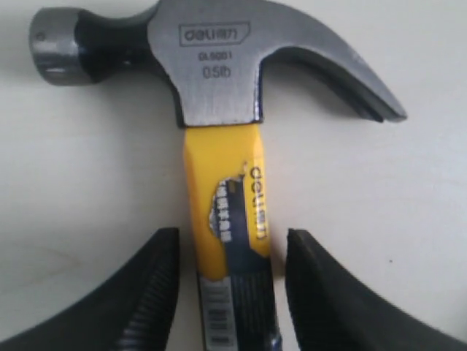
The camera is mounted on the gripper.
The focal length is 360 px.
Query: Is the gripper pointing at the hammer at (x=209, y=47) tightly enough, meaning within 3.8 centimetres? Return JSON.
Result: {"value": false}
Query: Give me the depth of the hammer at (x=209, y=47). Measure in cm. Return JSON.
Result: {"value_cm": 10.1}
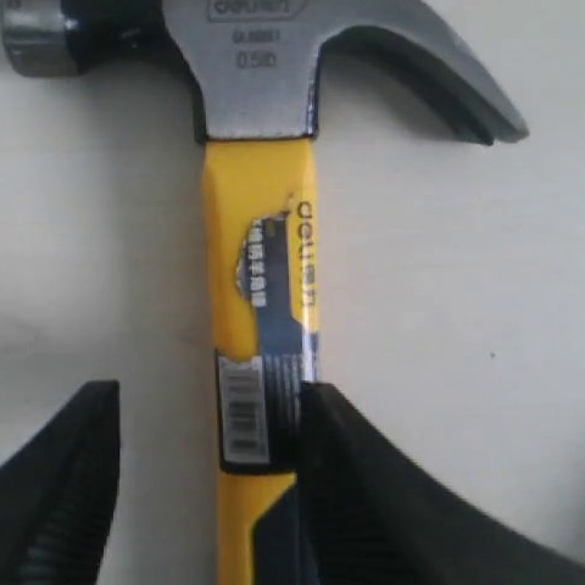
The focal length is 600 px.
Query: Give me the depth of the hammer at (x=246, y=55). Measure in cm. Return JSON.
Result: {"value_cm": 12.0}
